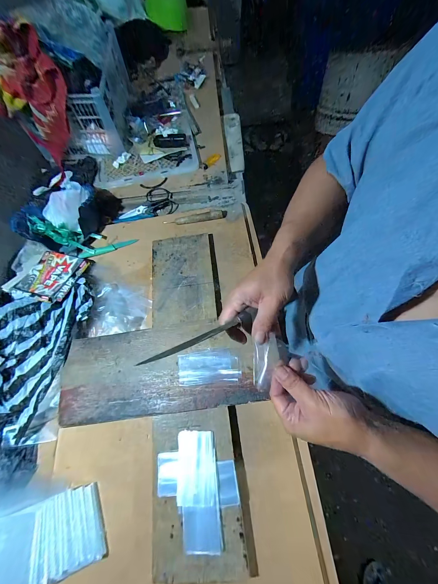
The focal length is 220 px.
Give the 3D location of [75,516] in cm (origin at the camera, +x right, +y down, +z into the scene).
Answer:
(-27.0, 42.3, 40.8)

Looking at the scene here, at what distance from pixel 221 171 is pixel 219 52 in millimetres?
637

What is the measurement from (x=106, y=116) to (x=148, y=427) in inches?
33.86

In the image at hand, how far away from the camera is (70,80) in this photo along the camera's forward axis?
22.68 inches

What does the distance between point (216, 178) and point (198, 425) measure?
26.99 inches

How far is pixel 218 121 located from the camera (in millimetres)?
1005

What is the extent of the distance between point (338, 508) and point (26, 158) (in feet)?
3.927

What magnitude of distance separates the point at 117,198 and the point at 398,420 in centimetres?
84.8

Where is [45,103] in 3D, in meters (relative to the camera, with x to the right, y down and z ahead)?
(-0.464, -0.505, 0.579)

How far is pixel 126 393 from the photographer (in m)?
0.457

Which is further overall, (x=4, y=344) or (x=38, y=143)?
(x=38, y=143)

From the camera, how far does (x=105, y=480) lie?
0.446 m

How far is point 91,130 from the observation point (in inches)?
26.65

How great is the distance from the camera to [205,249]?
597 millimetres

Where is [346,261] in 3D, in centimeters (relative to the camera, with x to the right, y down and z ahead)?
(16.3, -3.9, 27.7)

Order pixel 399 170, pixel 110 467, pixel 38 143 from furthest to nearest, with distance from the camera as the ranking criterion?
pixel 38 143, pixel 110 467, pixel 399 170

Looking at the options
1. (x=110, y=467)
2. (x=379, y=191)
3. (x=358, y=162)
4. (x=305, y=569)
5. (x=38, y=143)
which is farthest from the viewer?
(x=38, y=143)

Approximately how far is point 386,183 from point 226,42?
1109 mm

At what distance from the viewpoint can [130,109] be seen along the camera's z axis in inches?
31.42

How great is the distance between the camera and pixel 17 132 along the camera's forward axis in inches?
25.17

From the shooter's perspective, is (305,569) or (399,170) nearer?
(399,170)

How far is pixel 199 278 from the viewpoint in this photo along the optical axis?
0.567 meters
